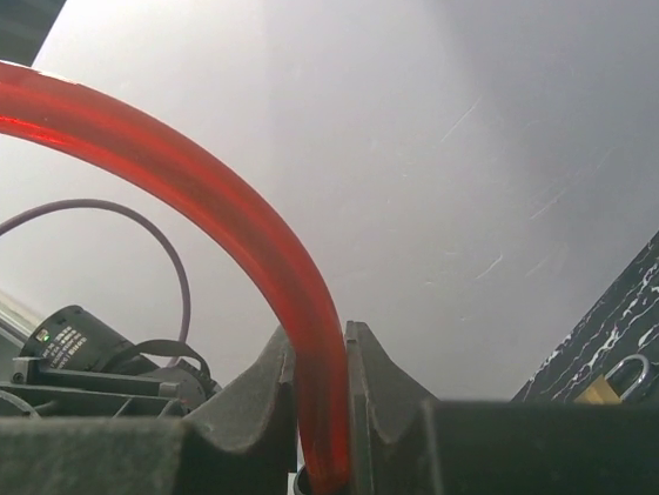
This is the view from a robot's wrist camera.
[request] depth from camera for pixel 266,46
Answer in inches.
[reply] 31.3
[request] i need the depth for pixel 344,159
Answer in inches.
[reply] 32.0
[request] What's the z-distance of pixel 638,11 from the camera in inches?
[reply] 28.9
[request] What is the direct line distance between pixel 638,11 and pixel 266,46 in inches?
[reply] 21.5
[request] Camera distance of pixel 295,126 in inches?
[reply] 31.9
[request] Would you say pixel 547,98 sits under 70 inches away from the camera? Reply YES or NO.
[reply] YES
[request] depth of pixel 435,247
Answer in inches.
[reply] 32.3
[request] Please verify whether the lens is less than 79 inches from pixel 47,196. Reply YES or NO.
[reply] YES
